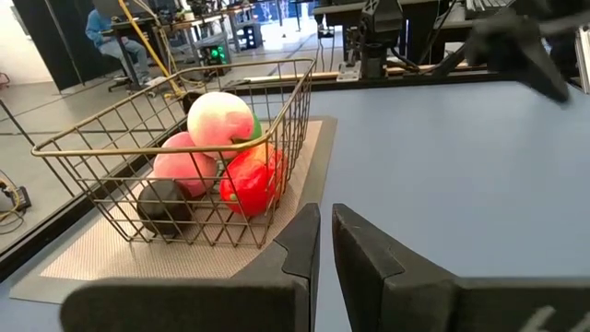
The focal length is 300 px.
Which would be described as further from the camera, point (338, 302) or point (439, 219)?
point (439, 219)

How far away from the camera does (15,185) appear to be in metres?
2.430

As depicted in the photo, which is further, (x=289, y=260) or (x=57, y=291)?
(x=57, y=291)

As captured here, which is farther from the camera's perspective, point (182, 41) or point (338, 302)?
point (182, 41)

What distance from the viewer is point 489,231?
0.287 meters

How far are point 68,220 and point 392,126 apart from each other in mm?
490

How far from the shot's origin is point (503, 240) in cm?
27.5

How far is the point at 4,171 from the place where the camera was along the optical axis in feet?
9.070

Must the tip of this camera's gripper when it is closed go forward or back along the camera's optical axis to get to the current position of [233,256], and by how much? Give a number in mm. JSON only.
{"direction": "forward", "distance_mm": 188}

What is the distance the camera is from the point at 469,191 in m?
0.340

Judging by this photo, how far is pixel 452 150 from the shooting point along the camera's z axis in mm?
419

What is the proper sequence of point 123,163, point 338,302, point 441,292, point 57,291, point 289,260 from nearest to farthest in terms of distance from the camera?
point 441,292 < point 289,260 < point 338,302 < point 57,291 < point 123,163

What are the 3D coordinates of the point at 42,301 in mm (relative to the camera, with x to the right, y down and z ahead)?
(-240, 124, 279)

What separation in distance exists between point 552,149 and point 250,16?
16.802ft

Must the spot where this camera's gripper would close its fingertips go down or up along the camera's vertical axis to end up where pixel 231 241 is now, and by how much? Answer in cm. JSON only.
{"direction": "down", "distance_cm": 5.6}

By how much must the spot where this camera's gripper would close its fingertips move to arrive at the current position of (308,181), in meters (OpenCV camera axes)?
(0.004, -0.004, 0.287)

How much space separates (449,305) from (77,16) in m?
6.122

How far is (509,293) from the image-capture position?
0.034 metres

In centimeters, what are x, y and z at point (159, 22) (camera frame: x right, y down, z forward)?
(-165.5, -175.8, 353.8)

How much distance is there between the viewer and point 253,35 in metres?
4.715

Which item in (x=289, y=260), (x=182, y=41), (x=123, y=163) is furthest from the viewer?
(x=182, y=41)

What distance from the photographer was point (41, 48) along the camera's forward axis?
4.393 meters

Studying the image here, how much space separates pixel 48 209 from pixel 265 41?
13.054 ft

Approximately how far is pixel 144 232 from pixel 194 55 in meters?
4.480

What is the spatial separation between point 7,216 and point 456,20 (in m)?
2.926

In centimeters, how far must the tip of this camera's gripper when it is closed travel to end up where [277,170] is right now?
22.8

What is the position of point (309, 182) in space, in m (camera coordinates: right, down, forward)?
(0.016, 0.016, 0.394)
